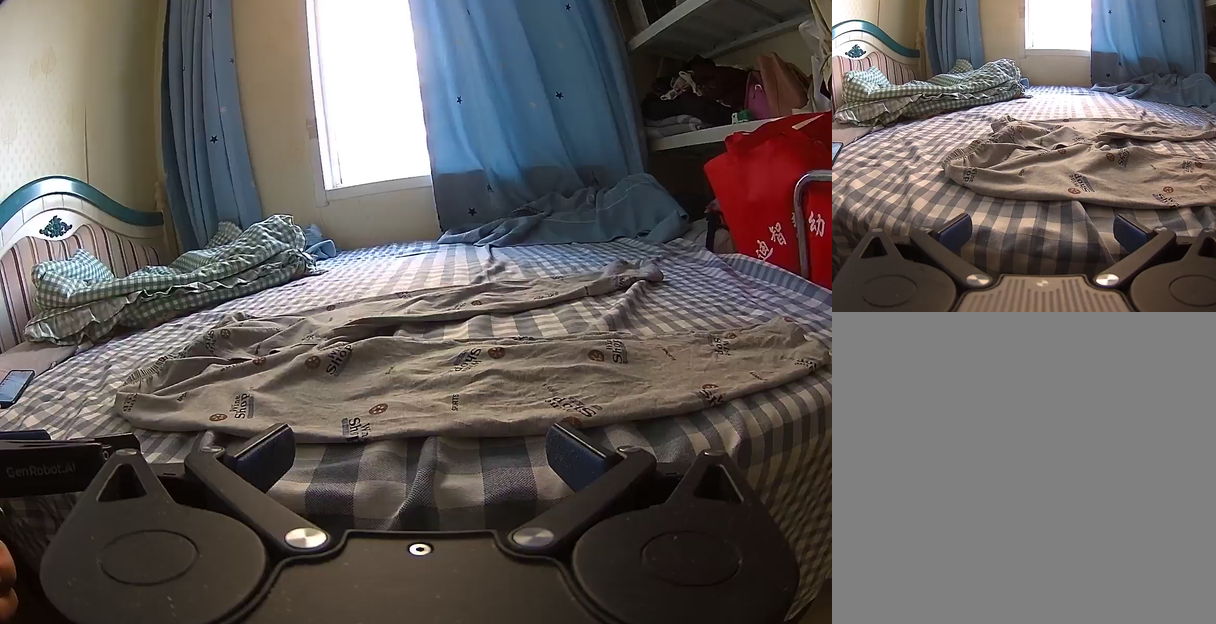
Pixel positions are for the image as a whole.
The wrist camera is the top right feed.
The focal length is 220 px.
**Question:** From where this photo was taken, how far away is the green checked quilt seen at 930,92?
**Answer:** 80.4 centimetres.

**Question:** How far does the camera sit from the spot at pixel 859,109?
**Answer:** Estimated at 65.2 centimetres.

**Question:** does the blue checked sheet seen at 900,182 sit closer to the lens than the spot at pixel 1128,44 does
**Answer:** yep

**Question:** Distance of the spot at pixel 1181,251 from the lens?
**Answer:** I'd estimate 6.8 centimetres.

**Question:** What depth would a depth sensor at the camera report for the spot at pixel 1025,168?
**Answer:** 33.6 centimetres or so.

